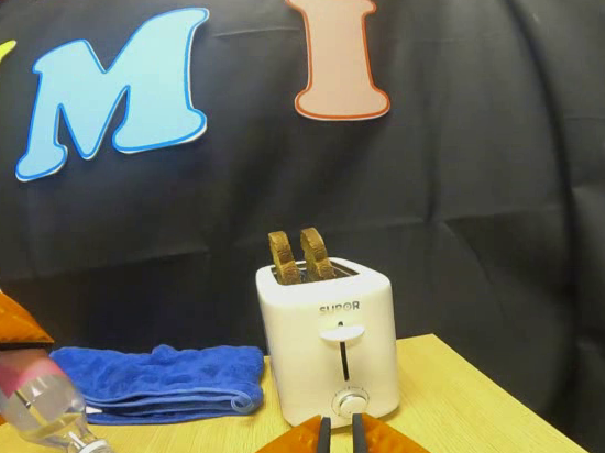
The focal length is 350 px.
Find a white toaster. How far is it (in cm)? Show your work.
Position in the image: (328, 317)
Edges: (268, 350), (394, 335)
Apparent span = √((394 - 268)² + (350 - 335)²) = 127 px
Physical span ≈ 11.9 cm
Distance from the camera = focal length × physical span / apparent span = 350 × 11.9 / 127 = 32.8 cm
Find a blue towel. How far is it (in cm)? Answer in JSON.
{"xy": [172, 386], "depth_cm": 37.6}
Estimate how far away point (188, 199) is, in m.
0.481
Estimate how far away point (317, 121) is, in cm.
51.5
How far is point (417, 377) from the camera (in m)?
0.423
